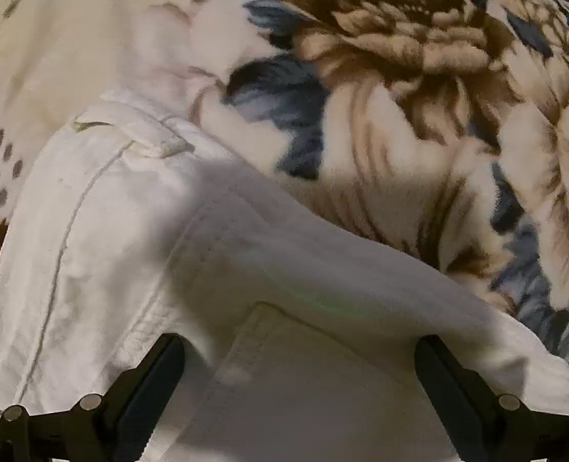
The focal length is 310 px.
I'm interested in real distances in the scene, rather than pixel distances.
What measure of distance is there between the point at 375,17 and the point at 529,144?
131 mm

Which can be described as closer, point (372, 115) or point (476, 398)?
point (476, 398)

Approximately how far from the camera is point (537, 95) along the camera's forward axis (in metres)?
0.158

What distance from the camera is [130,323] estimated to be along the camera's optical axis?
0.371 feet

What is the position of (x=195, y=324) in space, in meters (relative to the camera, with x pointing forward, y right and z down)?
(0.115, -0.036, 0.037)

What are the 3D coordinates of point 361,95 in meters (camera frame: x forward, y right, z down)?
(0.151, 0.040, -0.073)

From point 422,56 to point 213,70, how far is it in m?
0.125

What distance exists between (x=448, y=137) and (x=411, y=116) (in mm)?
25

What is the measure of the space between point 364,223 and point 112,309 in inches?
4.87

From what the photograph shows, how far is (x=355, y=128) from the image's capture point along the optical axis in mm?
151

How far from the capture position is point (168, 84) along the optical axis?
0.155 metres

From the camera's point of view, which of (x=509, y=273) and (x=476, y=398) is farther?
(x=509, y=273)

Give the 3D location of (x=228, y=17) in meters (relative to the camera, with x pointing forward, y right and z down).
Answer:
(0.158, -0.036, -0.134)

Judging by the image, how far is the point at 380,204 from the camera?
0.493 ft

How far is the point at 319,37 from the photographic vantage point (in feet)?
0.509

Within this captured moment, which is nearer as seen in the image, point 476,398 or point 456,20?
point 476,398

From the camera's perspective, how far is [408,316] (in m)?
0.106

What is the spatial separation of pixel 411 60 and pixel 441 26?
0.168 feet

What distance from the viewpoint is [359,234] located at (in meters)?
0.151

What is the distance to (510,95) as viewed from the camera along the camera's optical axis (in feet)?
0.514

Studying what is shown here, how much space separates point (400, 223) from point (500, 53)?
165 millimetres
